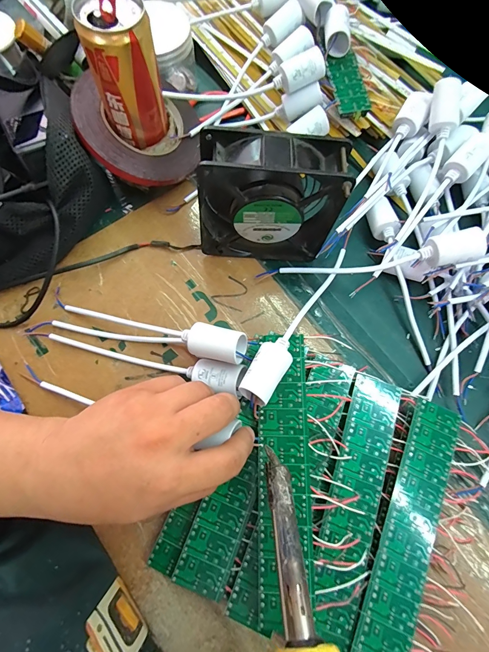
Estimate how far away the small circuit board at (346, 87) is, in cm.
37.0
